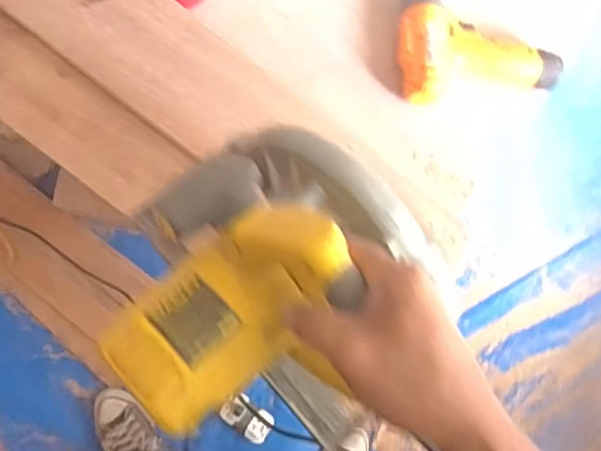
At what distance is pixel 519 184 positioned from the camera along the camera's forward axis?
1.530 meters

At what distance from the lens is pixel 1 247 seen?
1.252m

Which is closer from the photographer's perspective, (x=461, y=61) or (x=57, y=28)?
(x=57, y=28)

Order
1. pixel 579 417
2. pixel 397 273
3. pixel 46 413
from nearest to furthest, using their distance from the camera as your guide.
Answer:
pixel 397 273 < pixel 46 413 < pixel 579 417

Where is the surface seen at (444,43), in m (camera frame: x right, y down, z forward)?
(0.173, -0.219, 0.736)

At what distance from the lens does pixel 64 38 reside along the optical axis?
2.197ft

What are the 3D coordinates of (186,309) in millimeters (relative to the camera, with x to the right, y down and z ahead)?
(-83, 60, 436)

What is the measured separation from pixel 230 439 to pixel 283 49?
897mm

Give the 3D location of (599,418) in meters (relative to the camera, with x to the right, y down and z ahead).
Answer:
(0.694, 0.449, 1.451)

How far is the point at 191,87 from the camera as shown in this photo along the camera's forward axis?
678 mm

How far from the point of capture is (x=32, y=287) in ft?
4.172

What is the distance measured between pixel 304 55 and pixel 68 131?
11.52 inches

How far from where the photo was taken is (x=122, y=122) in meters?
0.674

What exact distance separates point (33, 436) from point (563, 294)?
1.237m

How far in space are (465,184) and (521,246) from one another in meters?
0.839

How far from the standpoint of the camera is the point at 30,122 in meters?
0.656

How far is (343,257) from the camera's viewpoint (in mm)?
367

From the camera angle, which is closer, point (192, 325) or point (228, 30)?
point (192, 325)

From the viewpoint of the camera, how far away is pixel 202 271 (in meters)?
0.449

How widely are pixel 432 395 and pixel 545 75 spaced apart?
0.548 meters

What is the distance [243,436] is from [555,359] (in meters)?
0.750

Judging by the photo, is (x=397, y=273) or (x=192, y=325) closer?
(x=397, y=273)

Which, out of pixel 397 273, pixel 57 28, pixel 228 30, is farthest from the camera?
pixel 228 30
